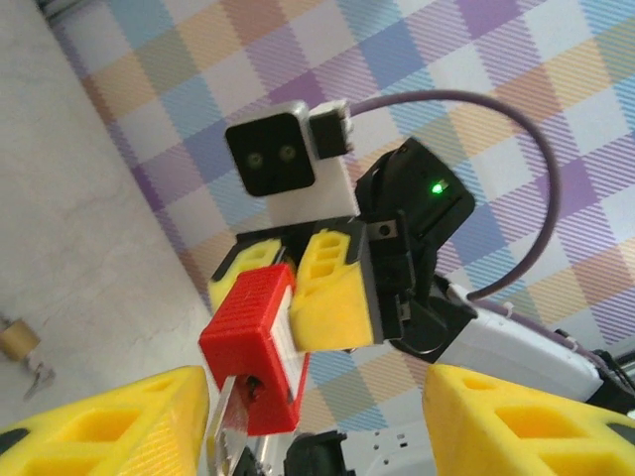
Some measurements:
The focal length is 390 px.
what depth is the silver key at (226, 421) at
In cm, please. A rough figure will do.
About 10 centimeters

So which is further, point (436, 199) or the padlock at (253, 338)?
Point (436, 199)

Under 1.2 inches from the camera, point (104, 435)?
No

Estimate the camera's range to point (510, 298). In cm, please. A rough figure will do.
About 72 centimeters

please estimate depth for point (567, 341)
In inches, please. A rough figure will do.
About 16 inches

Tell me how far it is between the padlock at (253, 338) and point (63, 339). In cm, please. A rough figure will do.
About 32 centimeters

